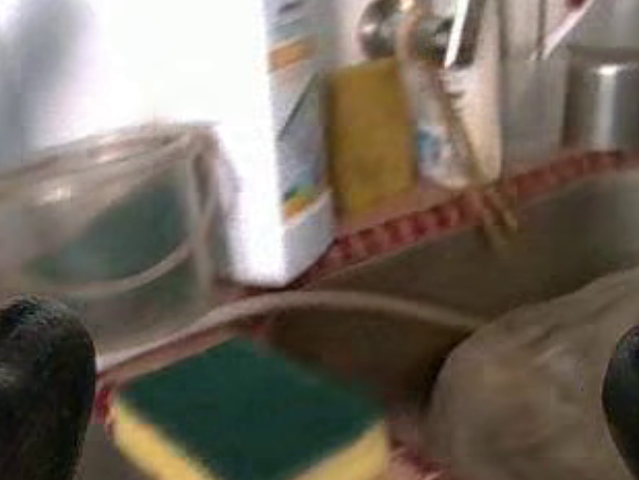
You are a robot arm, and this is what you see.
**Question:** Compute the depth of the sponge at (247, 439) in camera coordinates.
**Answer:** Around 0.307 meters.

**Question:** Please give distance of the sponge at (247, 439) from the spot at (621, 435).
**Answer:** Looks like 0.223 meters.

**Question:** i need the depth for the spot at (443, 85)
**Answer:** Around 0.568 meters.

